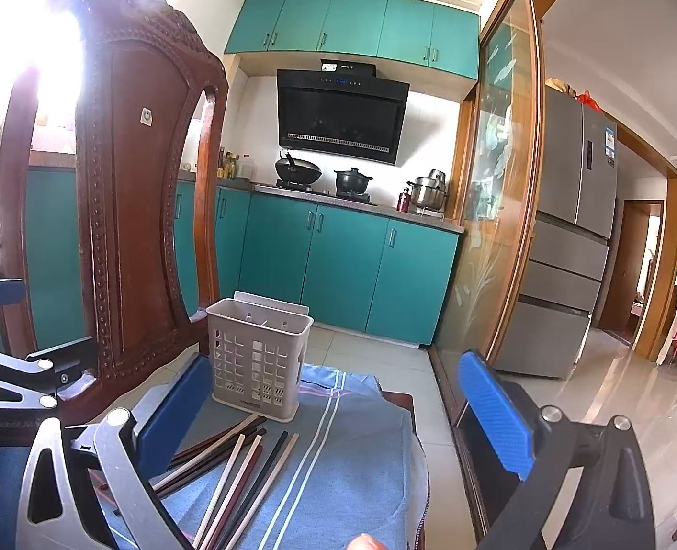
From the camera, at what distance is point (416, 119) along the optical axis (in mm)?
1911

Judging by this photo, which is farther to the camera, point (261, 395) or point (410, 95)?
point (410, 95)

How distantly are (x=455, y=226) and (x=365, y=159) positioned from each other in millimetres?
839

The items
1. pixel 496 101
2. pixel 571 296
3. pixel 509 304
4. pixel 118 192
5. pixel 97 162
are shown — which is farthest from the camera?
pixel 571 296

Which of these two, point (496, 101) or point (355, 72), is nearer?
point (496, 101)

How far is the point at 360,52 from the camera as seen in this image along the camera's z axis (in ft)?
4.806

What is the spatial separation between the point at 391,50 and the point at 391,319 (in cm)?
168.6

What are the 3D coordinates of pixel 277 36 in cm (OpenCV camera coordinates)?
(-41.1, -161.9, 148.9)

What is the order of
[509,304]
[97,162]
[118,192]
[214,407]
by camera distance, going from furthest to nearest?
1. [509,304]
2. [214,407]
3. [118,192]
4. [97,162]

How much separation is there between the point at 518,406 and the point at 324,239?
1.603 m

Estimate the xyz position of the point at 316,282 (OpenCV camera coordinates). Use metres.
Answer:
(-0.126, 0.041, 1.709)

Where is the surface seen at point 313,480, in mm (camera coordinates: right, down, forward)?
(-29, 245, 288)

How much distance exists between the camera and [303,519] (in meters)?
0.228

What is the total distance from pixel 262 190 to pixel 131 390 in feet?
4.962

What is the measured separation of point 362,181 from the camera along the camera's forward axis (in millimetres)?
1782

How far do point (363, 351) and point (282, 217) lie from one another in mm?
883

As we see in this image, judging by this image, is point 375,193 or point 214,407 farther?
point 375,193

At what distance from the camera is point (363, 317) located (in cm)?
170.9

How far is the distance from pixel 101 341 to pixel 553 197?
1838mm

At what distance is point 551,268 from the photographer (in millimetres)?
1332

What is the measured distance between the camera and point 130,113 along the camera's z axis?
252mm

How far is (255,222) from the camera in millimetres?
1689

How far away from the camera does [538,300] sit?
137.8 centimetres
